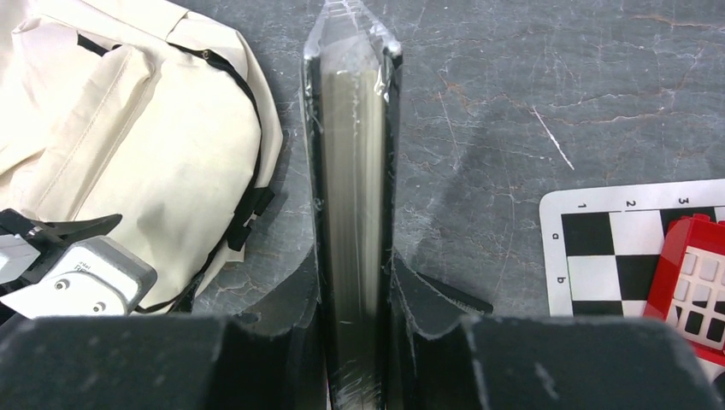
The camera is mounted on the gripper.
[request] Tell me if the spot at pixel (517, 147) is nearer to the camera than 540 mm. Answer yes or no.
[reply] Yes
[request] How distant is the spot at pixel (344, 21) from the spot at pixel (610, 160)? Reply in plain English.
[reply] The Euclidean distance from the spot at pixel (610, 160) to the spot at pixel (344, 21) measures 33.0 cm.
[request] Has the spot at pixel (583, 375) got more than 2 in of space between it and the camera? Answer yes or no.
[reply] No
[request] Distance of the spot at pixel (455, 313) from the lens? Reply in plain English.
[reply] Looking through the camera, the spot at pixel (455, 313) is about 7.9 cm away.
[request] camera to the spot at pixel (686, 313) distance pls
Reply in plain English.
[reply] In this image, the depth of the spot at pixel (686, 313) is roughly 28.7 cm.
